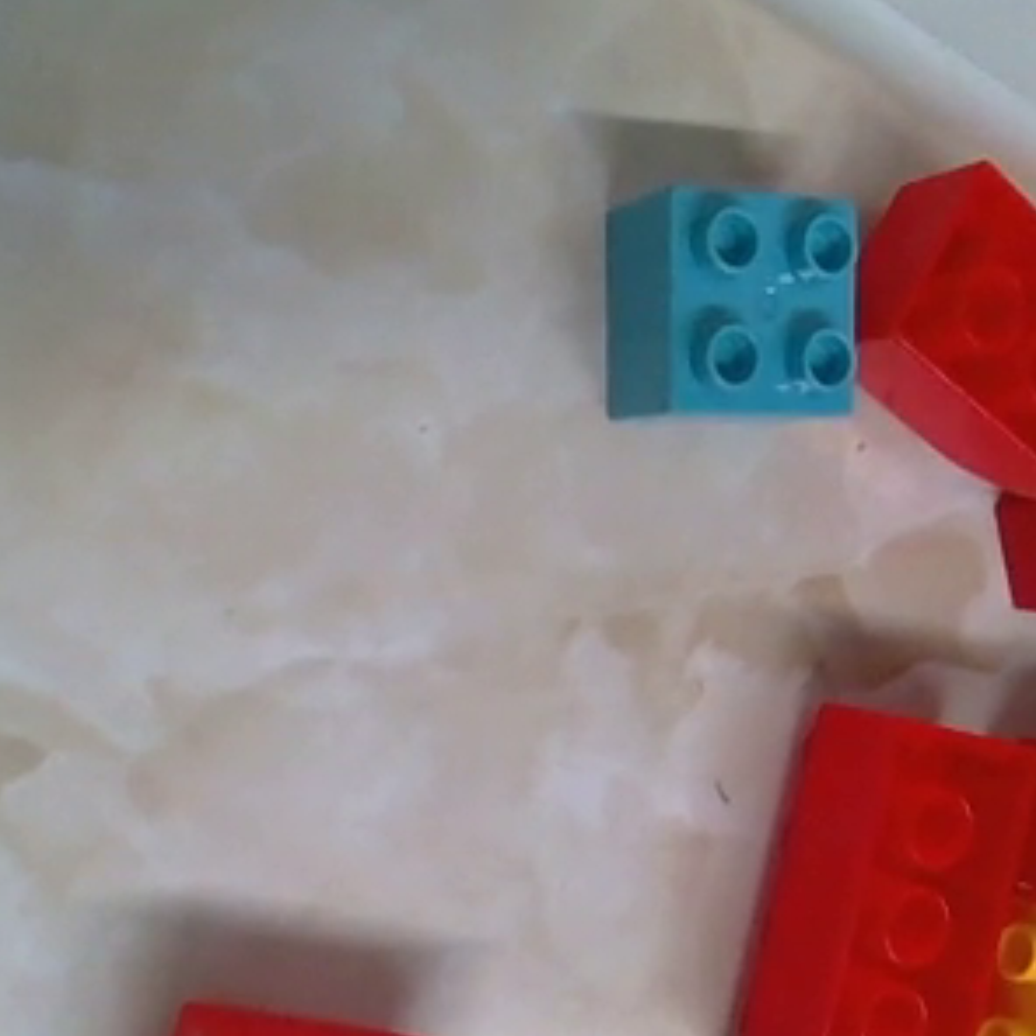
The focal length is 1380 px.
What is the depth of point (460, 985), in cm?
21.2
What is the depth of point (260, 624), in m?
0.194
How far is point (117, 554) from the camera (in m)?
0.186
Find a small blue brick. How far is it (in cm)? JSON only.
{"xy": [726, 285], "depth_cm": 19.5}
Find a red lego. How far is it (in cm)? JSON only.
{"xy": [999, 337], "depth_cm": 21.1}
